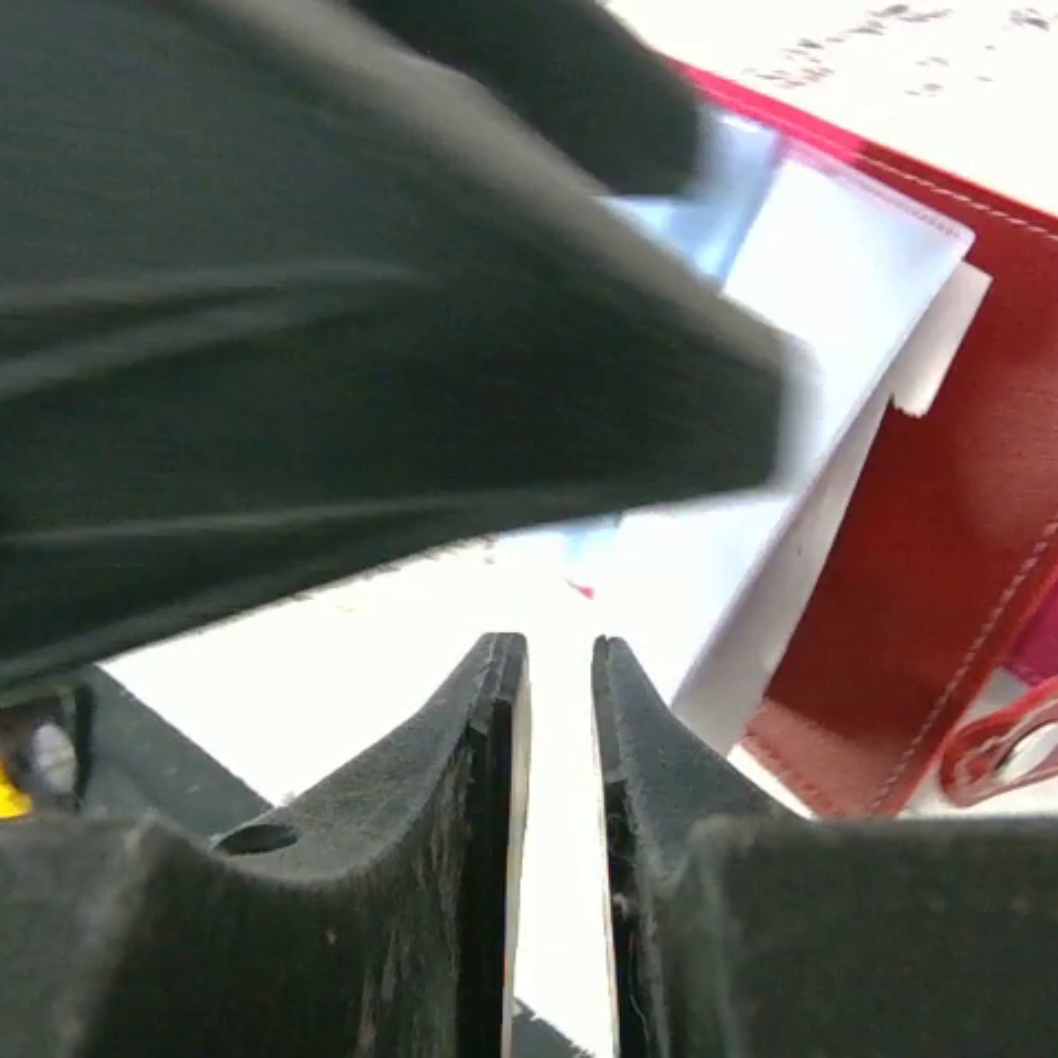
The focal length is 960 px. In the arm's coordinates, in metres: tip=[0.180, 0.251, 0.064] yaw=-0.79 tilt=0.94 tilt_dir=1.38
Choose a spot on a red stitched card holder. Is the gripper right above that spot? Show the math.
Red stitched card holder: at (953, 600)
Spot straight below the gripper: (671, 618)
Offset right in the picture: about 0.049 m
Offset up in the picture: about 0.009 m
Picture right, in the arm's axes = (cos(yaw), sin(yaw)) = (cos(-0.79), sin(-0.79)) = (0.704, -0.710)
Picture up, in the arm's axes = (-sin(yaw), cos(yaw)) = (0.710, 0.704)
Move = offset right * picture right + offset up * picture up = 0.049 * (0.704, -0.710) + 0.009 * (0.710, 0.704) = (0.041, -0.028) m
New position = tip + move = (0.180, 0.251) + (0.041, -0.028) = (0.221, 0.223) m
Length of the move = sqrt(0.041^2 + (-0.028)^2) = 0.050 m
Lined up (within 0.02 m)? 0.050 >= 0.02, so no
